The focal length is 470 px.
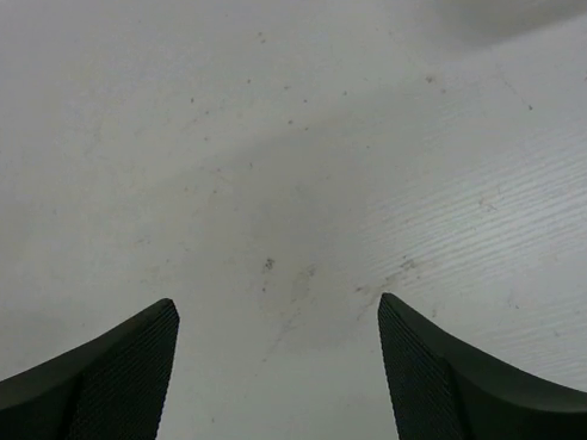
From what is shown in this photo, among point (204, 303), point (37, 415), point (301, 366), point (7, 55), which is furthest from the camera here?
point (7, 55)

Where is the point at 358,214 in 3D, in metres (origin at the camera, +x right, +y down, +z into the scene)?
(0.044, -0.004, 0.324)

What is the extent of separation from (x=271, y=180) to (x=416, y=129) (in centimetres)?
11.0

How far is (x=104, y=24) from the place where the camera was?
1.497 feet

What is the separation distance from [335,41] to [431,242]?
6.75 inches

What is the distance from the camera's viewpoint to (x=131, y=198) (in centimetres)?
39.3

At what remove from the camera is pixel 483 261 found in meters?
0.289

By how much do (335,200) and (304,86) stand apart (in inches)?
3.77

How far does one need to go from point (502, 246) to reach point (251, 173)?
184 millimetres

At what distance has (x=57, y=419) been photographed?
73 mm

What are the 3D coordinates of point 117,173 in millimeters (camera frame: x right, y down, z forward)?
(-152, -40, 406)

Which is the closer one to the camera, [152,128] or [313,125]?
[313,125]

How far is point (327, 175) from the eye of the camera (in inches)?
13.31

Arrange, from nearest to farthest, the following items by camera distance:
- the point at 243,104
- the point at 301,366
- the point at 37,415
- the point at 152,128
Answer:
the point at 37,415
the point at 301,366
the point at 243,104
the point at 152,128

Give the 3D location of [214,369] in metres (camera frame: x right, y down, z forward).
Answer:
(-0.057, 0.107, 0.332)

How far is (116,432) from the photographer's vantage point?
0.311 ft

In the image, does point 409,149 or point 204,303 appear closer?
point 409,149

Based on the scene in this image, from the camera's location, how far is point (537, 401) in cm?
6.5

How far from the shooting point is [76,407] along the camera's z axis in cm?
7.9

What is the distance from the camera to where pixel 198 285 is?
352mm

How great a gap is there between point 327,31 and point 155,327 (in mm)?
306

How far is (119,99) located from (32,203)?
126mm

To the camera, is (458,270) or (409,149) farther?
(409,149)
